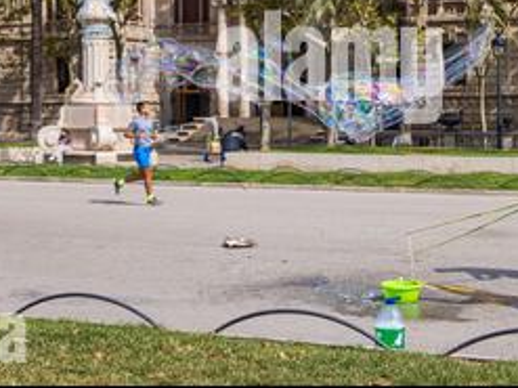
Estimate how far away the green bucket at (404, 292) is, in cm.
805.9
